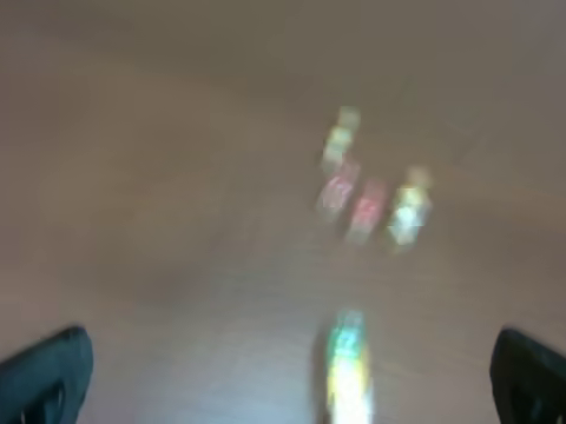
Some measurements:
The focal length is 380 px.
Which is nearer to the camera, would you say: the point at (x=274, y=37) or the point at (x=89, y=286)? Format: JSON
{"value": "point at (x=89, y=286)"}
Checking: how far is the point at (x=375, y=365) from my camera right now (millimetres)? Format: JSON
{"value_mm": 372}
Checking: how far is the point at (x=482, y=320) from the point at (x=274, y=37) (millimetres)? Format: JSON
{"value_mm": 463}
